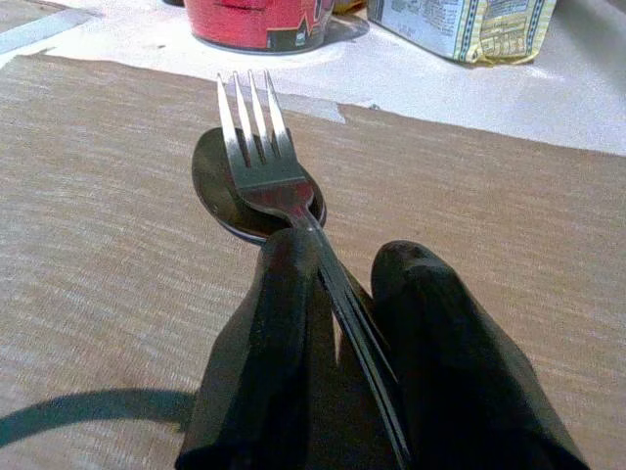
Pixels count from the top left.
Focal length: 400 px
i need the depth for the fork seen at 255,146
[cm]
16.3cm
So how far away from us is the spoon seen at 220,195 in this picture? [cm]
14.4cm
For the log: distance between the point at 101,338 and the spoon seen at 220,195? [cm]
6.4cm
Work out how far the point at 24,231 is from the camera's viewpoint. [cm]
12.2cm
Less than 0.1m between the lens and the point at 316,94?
No
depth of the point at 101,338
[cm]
9.7cm
